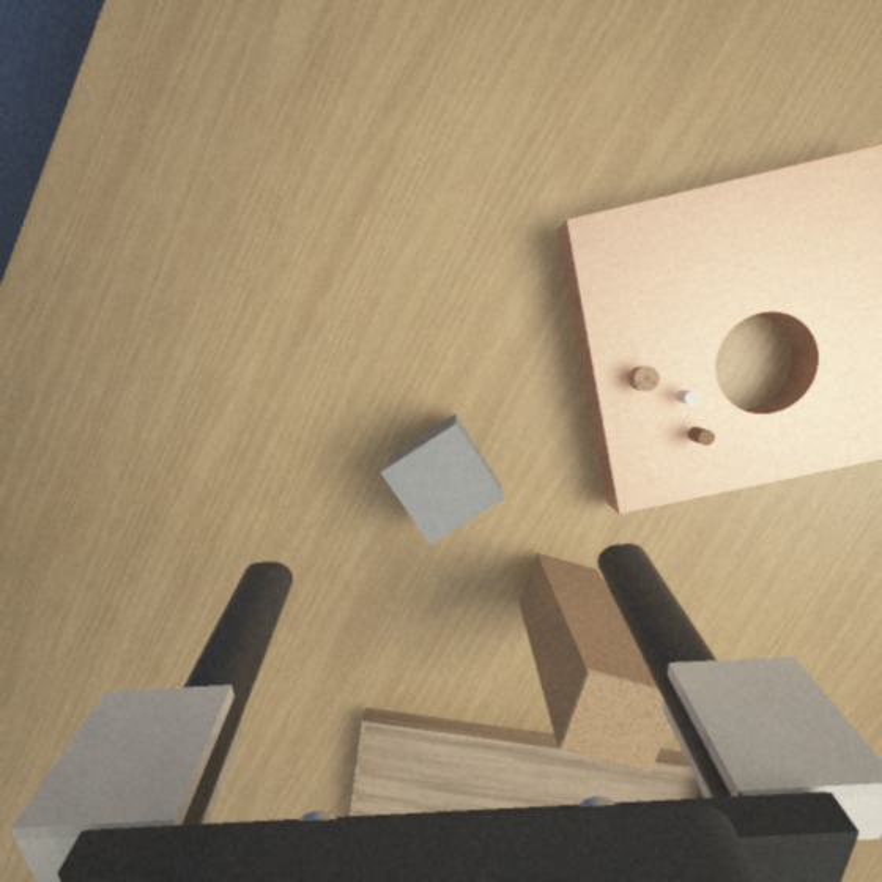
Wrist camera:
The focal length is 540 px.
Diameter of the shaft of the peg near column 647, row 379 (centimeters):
1.2
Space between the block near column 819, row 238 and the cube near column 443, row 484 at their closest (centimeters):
5.7
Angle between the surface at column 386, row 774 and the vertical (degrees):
90
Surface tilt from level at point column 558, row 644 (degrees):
90
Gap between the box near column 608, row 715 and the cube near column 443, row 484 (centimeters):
4.9
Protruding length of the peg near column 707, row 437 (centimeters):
1.3
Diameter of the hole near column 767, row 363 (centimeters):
5.1
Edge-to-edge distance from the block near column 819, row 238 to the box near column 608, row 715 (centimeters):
3.8
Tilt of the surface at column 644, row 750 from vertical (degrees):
90
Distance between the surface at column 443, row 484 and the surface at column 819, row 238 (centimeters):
21.3
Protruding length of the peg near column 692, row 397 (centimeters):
1.1
